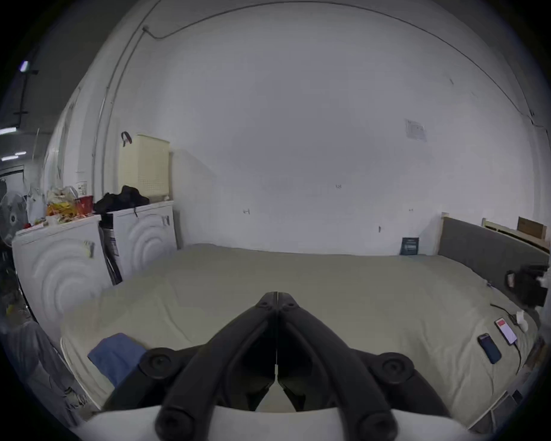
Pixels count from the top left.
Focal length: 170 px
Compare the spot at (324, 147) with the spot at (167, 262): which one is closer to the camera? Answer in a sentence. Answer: Comparing the spot at (324, 147) with the spot at (167, 262), the nearer to the camera is the spot at (167, 262).
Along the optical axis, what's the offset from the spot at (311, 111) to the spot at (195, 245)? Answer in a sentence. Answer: The depth gap between the spot at (311, 111) and the farther spot at (195, 245) is 16.9 centimeters.
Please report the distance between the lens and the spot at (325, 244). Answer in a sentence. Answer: Relative to the camera, the spot at (325, 244) sits at a depth of 116.8 centimeters.
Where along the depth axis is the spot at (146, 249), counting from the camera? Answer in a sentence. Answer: The distance from the camera to the spot at (146, 249) is 89.9 centimeters.
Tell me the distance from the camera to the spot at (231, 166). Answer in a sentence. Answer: The spot at (231, 166) lies at roughly 118.5 centimeters from the camera.
